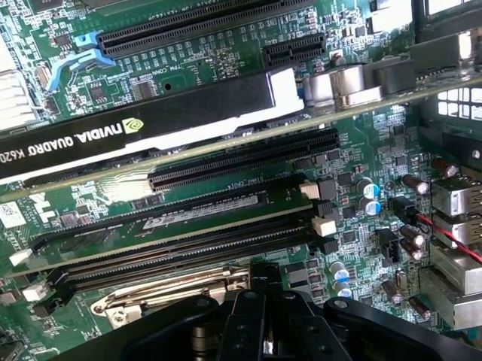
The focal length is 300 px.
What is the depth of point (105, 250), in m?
0.124
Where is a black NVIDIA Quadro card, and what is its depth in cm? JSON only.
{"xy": [208, 112], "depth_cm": 6.8}
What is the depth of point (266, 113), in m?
0.068
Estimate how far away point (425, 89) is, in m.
0.068
